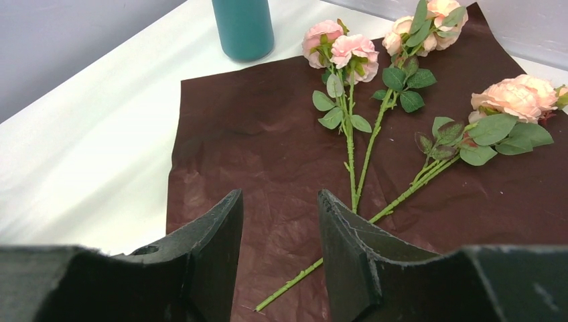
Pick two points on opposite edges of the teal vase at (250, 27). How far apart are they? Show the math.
Physical size ≈ 9.2 cm
Edge pixels: (218, 33), (271, 24)
Size in pixels = √((271 − 218)² + (33 − 24)²) = 54 px
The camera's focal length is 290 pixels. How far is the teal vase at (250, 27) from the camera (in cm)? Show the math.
Distance from the camera = focal length × physical size / size in pixels = 290 × 9.2 / 54 = 49.4 cm
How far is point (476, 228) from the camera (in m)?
0.313
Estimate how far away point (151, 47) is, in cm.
60.9
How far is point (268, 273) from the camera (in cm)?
32.2
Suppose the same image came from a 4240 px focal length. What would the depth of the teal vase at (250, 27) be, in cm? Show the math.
Distance from the camera = focal length × physical size / size in pixels = 4240 × 9.2 / 54 = 722.4 cm
